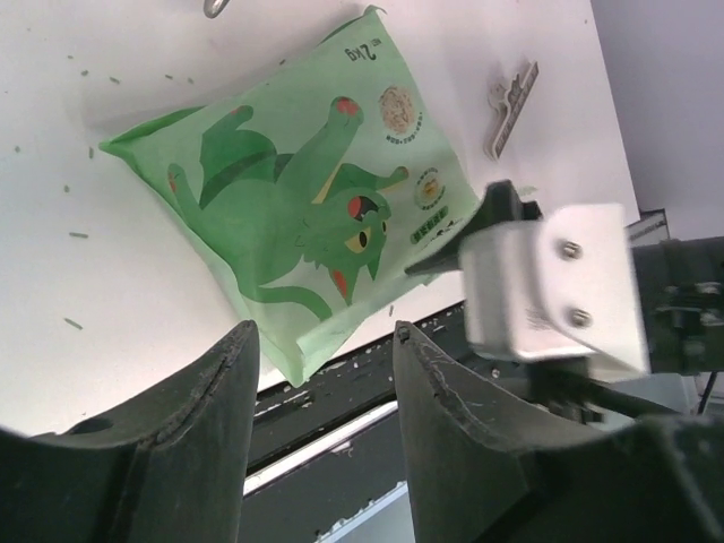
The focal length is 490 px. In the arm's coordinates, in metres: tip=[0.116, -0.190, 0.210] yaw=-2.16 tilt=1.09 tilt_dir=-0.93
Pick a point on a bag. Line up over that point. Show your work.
Bag: pixel (306, 175)
Going straight down, the gripper lands at: (161, 328)
Offset right in the image: about 0.090 m
Offset up in the image: about 0.110 m
Image right, in the arm's axes = (cos(yaw), sin(yaw)) = (cos(-2.16), sin(-2.16)) = (-0.556, -0.831)
Image up, in the arm's axes = (-sin(yaw), cos(yaw)) = (0.831, -0.556)
Move = offset right * image right + offset up * image up = 0.090 * (-0.556, -0.831) + 0.110 * (0.831, -0.556) = (0.041, -0.136) m
Target = tip + move = (0.116, -0.190) + (0.041, -0.136) = (0.157, -0.326) m
Distance to move = sqrt(0.041^2 + (-0.136)^2) = 0.142 m
Lined up before moving (within 0.02 m)? 0.142 >= 0.02, so no
